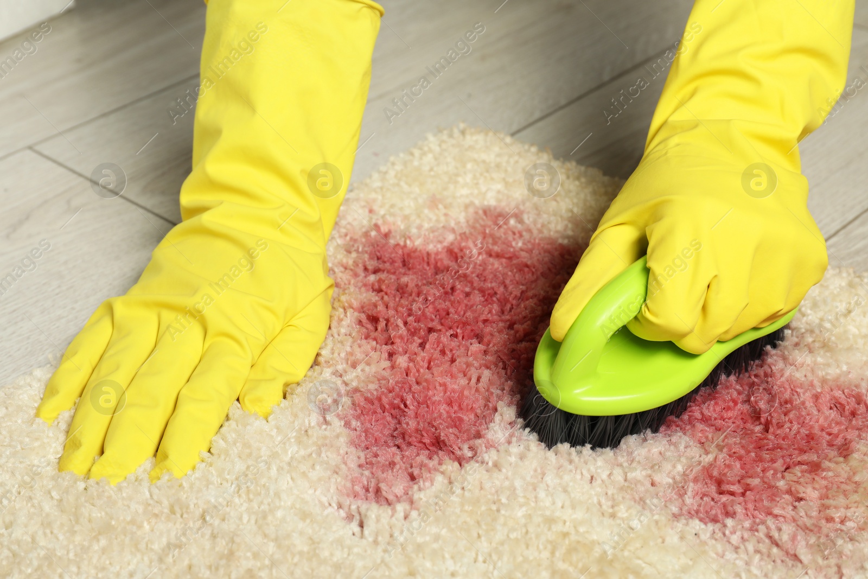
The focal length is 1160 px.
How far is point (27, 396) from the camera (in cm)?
63.5
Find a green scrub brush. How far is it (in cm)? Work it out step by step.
Location: (625, 371)
Edge pixels: (523, 403), (792, 317)
Span in the image = √((792 − 523)² + (403 − 317)²) = 282 px
Actual span ≈ 14.5 cm
Distance from the camera = focal length × actual span ÷ span in the image = 1160 × 14.5 ÷ 282 = 59.6 cm
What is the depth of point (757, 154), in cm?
63.8
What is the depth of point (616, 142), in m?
0.89
